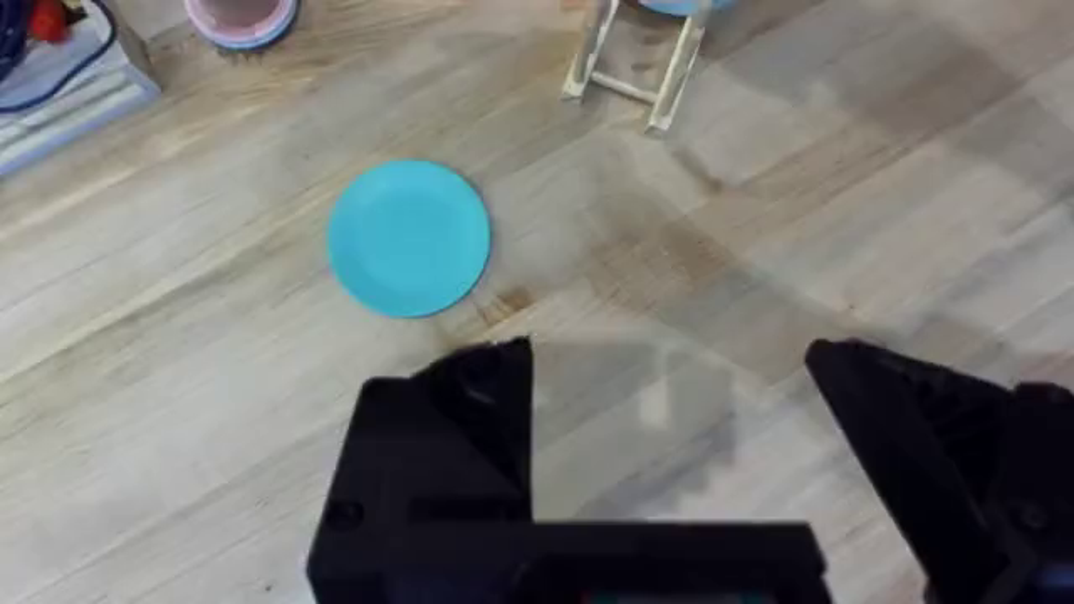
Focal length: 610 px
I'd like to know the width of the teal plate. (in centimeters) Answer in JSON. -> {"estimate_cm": 11.6}
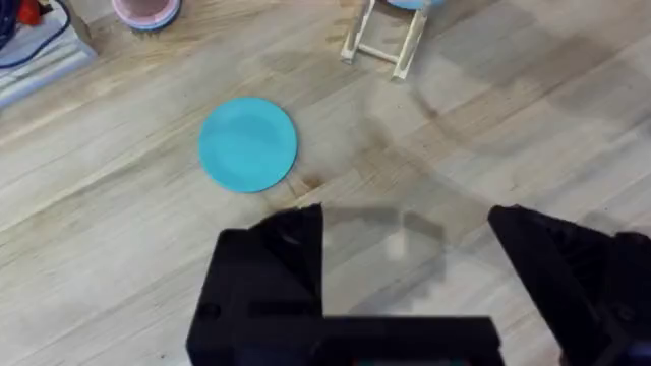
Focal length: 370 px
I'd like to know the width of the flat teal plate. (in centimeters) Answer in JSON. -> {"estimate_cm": 11.7}
